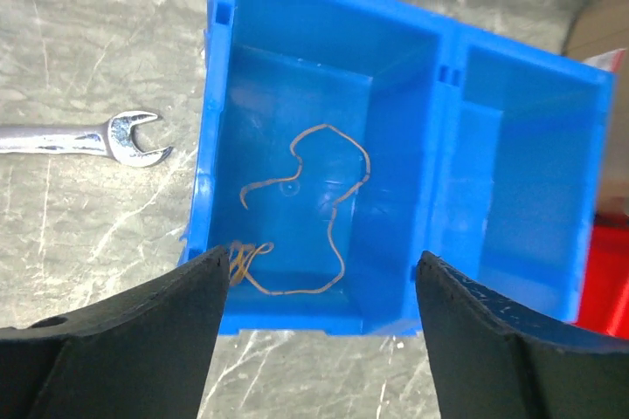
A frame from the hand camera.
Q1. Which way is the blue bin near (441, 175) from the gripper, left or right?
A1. Right, as far as I can tell.

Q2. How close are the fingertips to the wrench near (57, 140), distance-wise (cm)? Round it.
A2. Something like 24 centimeters.

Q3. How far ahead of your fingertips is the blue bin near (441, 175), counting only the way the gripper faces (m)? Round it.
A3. About 0.10 meters along the axis.

